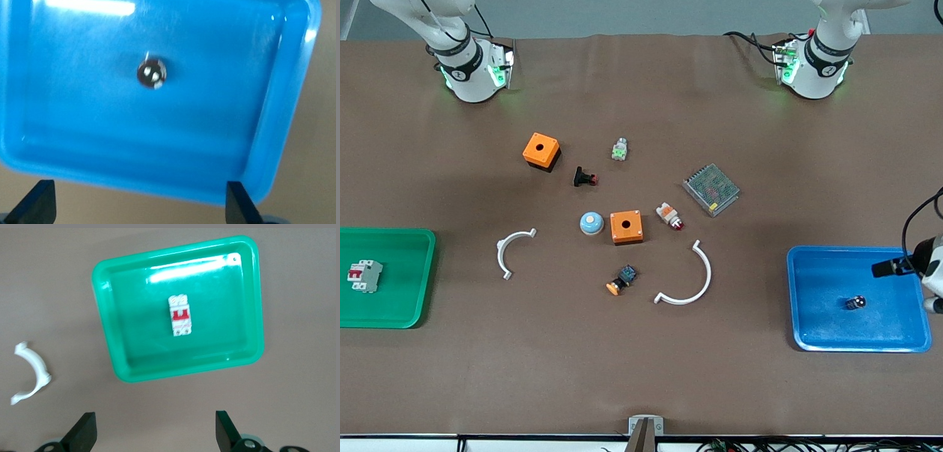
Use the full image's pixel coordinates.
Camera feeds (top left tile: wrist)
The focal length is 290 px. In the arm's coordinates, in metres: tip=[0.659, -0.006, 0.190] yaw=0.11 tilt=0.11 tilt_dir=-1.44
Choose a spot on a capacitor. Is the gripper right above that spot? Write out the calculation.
Capacitor: pixel (151, 72)
Going straight down, the gripper lands at: (150, 108)
Offset right in the image ≈ 0.004 m
Offset up in the image ≈ 0.051 m
Image right, in the arm's axes = (cos(yaw), sin(yaw)) = (cos(0.11), sin(0.11)) = (0.994, 0.110)
Image up, in the arm's axes = (-sin(yaw), cos(yaw)) = (-0.110, 0.994)
Move = offset right × image right + offset up × image up = 0.004 × (0.994, 0.110) + 0.051 × (-0.110, 0.994) = (-0.002, 0.051) m
Target = tip + move = (0.659, -0.006) + (-0.002, 0.051) = (0.657, 0.045) m
Length of the move = √((-0.002)² + 0.051²) = 0.051 m
Lined up (within 0.02 m)? 0.051 ≥ 0.02, so no
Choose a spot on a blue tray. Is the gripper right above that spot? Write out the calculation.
Blue tray: pixel (269, 152)
Going straight down, the gripper lands at: (150, 108)
Offset right in the image ≈ 0.139 m
Offset up in the image ≈ -0.050 m
Image right, in the arm's axes = (cos(yaw), sin(yaw)) = (cos(0.11), sin(0.11)) = (0.994, 0.110)
Image up, in the arm's axes = (-sin(yaw), cos(yaw)) = (-0.110, 0.994)
Move = offset right × image right + offset up × image up = 0.139 × (0.994, 0.110) + (-0.050) × (-0.110, 0.994) = (0.144, -0.034) m
Target = tip + move = (0.659, -0.006) + (0.144, -0.034) = (0.803, -0.040) m
Length of the move = √(0.144² + (-0.034)²) = 0.148 m
Lined up (within 0.02 m)? 0.148 ≥ 0.02, so no
